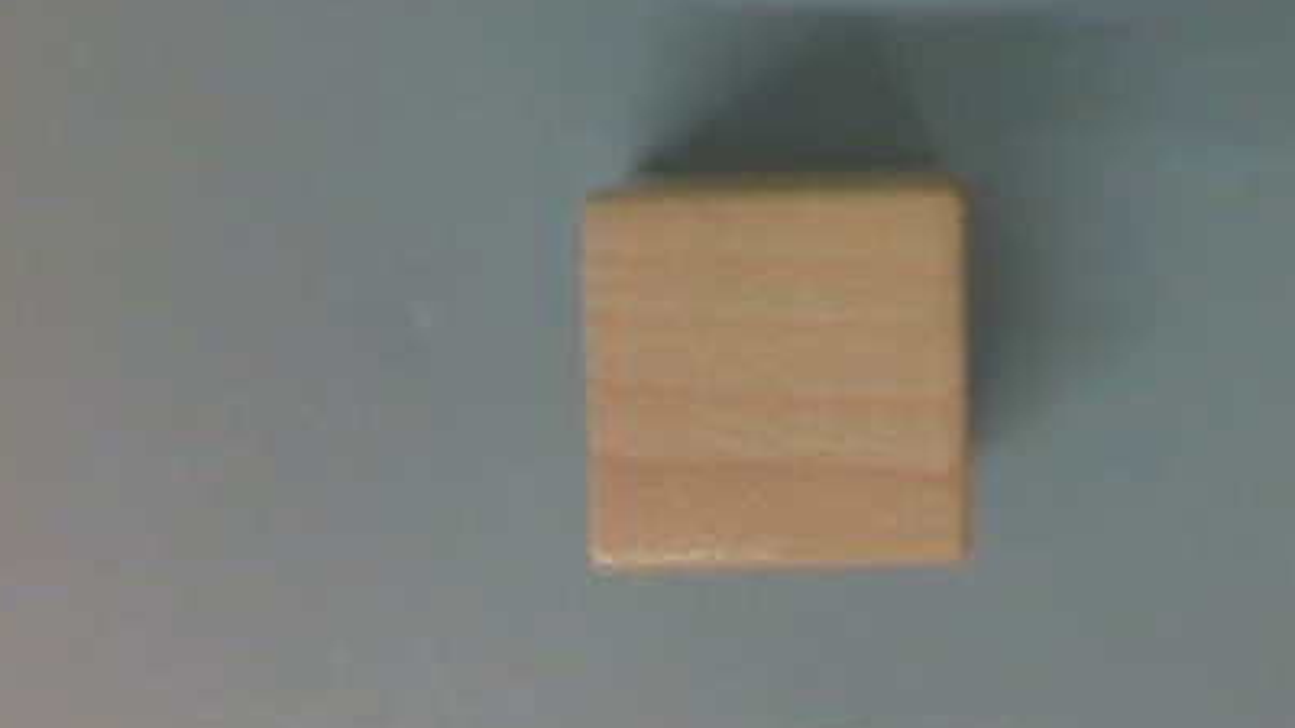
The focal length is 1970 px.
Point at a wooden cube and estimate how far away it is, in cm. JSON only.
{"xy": [778, 315], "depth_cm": 22.9}
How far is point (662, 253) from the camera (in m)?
0.228
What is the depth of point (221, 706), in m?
0.274
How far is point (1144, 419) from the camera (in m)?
0.274
